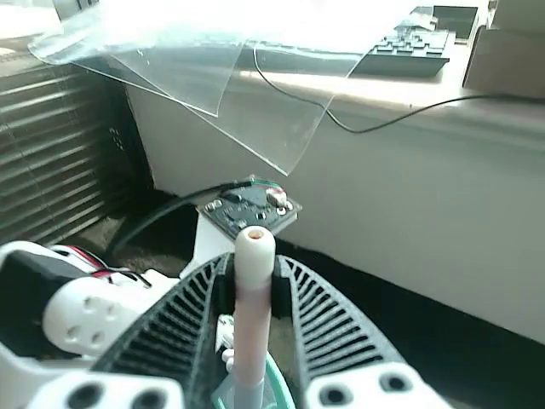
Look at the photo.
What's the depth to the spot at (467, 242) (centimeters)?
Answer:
42.0 centimeters.
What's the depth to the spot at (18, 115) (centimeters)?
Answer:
58.8 centimeters.
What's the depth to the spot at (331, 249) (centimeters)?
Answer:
55.2 centimeters.
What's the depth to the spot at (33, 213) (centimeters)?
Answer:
63.4 centimeters.
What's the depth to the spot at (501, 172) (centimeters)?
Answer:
36.0 centimeters.
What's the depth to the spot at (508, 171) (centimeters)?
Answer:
35.6 centimeters.
